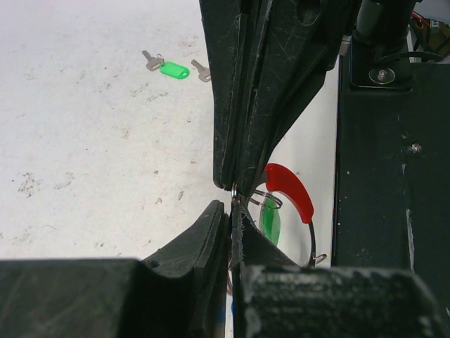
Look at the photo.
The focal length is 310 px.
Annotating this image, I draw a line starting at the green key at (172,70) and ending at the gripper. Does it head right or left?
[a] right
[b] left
a
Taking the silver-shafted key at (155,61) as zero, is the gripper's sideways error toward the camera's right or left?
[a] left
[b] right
b
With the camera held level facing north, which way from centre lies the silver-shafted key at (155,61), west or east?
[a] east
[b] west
b
